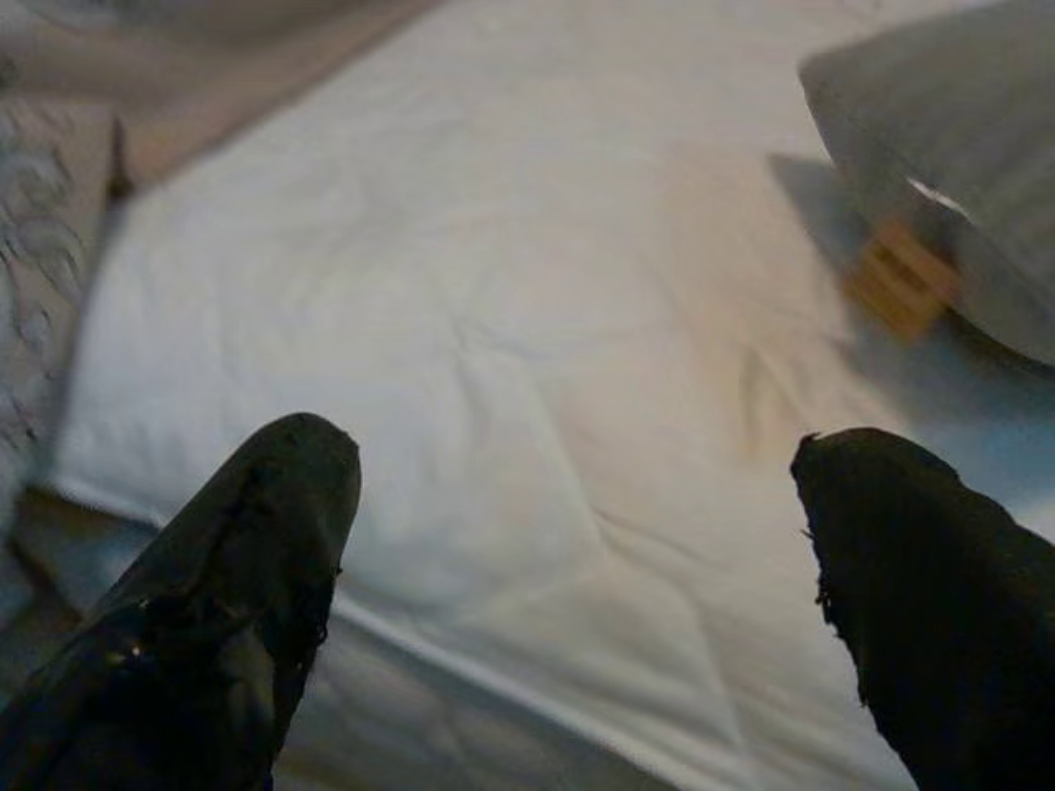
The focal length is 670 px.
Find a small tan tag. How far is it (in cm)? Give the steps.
Position in the image: (907, 287)
Endpoints: (873, 313), (929, 250)
Apparent span = √((929 - 873)² + (313 - 250)²) = 84 px
Physical span ≈ 3.8 cm
Depth = focal length · physical span / apparent span = 670 · 3.8 / 84 = 30.3 cm
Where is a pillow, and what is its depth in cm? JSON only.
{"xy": [940, 102], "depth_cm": 28.5}
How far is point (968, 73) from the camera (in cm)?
28.6
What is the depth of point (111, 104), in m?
0.40
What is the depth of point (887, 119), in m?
0.31
